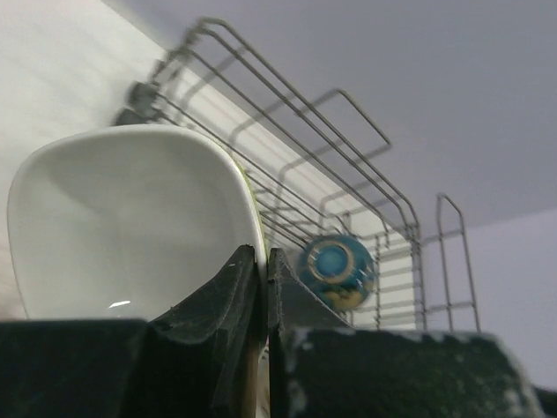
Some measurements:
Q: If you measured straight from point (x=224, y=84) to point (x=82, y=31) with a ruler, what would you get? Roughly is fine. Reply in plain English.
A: A straight line from point (x=224, y=84) to point (x=82, y=31) would be 0.22 m long.
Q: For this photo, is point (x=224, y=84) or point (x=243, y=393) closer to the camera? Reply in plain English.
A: Of point (x=224, y=84) and point (x=243, y=393), the one in front from the camera's view is point (x=243, y=393).
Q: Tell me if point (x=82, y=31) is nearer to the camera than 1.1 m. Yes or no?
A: Yes.
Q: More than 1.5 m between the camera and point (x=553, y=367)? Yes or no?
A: No.
